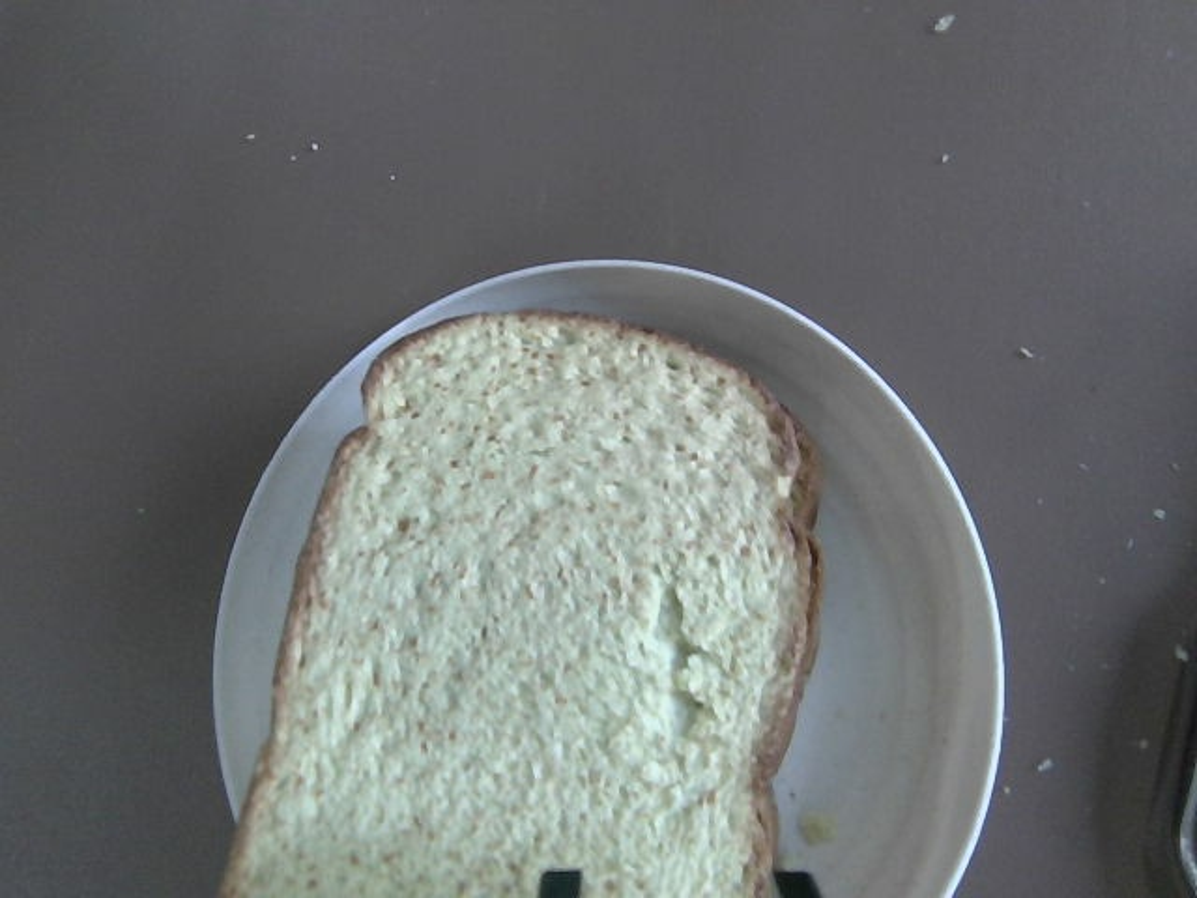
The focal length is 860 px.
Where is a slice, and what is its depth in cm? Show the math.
Location: (547, 655)
Opposite edges: (297, 586), (802, 681)
Apparent size = sqrt((802 - 297)^2 + (681 - 586)^2) = 514 px
True size ≈ 12.5 cm
Depth = focal length * true size / apparent size = 860 * 12.5 / 514 = 20.9 cm
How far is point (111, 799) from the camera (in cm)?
27.2
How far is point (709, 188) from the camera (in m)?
0.257
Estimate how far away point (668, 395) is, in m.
0.215
